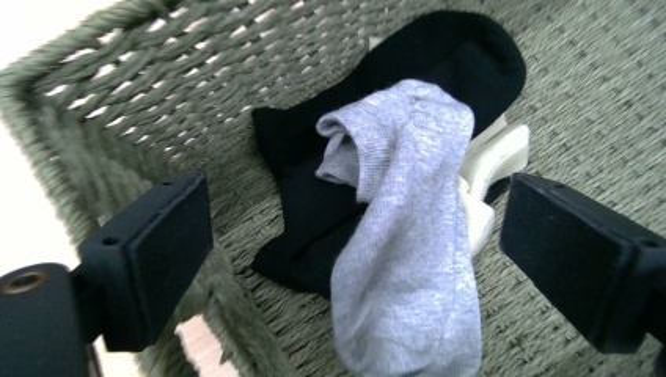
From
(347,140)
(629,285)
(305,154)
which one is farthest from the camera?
(305,154)

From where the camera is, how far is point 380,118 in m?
0.152

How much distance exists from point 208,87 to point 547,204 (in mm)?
144

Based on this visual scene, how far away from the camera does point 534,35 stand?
22.3 centimetres

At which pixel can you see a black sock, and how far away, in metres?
(462, 54), 0.193 metres

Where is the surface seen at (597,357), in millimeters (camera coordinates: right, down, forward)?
(144, 92, 185)

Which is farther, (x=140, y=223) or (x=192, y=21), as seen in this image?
(x=192, y=21)

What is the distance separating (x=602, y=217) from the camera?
0.072 metres

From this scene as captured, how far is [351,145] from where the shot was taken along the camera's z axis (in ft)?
0.569

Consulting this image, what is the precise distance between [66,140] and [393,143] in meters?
0.122

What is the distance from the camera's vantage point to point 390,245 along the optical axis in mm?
148

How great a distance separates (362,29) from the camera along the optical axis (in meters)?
0.193

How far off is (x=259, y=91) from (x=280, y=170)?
0.045 meters

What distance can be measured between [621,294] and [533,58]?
0.664ft

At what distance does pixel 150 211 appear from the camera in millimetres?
75

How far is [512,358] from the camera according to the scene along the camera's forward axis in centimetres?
18.7

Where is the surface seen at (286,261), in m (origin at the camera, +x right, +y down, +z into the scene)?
(-0.024, 0.038, 0.177)

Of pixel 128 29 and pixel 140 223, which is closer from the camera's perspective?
pixel 140 223

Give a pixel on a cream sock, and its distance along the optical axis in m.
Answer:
[503, 154], 0.181 m

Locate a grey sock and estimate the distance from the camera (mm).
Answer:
[409,236], 152 mm
